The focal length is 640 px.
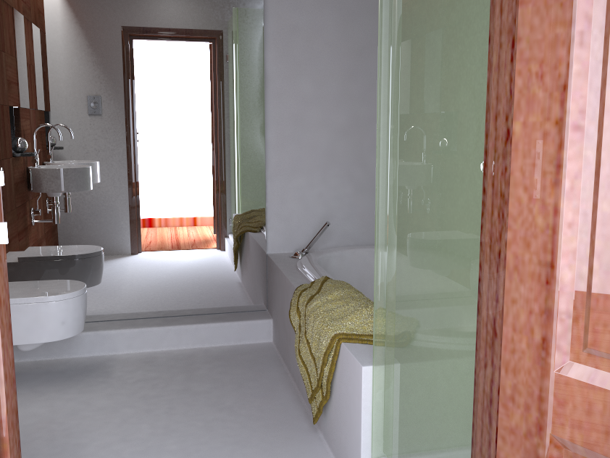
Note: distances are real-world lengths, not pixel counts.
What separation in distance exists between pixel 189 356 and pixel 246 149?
1.12 m

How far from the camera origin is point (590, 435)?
82 cm

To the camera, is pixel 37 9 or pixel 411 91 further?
pixel 37 9

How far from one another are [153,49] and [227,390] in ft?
5.69

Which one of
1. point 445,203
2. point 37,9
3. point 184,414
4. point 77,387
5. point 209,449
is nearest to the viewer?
point 445,203

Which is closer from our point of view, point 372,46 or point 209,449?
point 209,449

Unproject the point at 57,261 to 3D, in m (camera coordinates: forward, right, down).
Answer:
(3.35, -1.27, 0.17)

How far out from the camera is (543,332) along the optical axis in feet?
2.83

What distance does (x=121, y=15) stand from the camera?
3.24m

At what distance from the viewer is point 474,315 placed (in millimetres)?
1318

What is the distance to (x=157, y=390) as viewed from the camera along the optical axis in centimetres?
287

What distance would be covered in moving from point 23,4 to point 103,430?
6.69ft

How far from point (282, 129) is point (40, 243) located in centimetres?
138

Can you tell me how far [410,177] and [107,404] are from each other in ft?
5.80

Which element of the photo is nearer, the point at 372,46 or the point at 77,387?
the point at 77,387

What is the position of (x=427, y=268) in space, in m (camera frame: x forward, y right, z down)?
(1.55, 0.30, 0.10)

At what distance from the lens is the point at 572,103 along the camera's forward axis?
80 cm

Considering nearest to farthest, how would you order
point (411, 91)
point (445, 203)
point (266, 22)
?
point (445, 203)
point (411, 91)
point (266, 22)

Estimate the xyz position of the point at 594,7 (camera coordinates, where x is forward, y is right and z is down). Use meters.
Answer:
(0.77, 0.35, -0.27)

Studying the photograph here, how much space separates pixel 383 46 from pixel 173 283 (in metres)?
2.14

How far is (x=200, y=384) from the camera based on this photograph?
2.92 m

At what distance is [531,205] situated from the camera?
2.81 ft

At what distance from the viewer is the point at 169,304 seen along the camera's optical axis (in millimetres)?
3508
